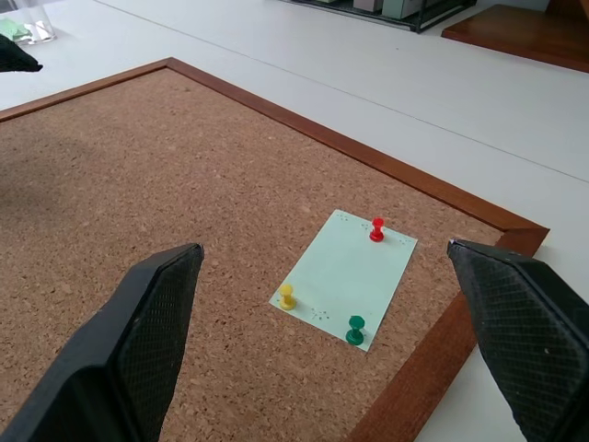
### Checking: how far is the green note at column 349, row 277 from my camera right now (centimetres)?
18.2 cm.

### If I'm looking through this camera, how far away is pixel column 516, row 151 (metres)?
0.282 m.

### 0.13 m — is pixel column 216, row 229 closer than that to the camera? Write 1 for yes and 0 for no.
0

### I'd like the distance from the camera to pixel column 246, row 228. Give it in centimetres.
20.8 cm.

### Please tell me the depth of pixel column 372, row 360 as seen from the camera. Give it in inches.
6.0 in.

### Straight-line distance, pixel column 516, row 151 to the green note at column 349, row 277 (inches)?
7.8 in.

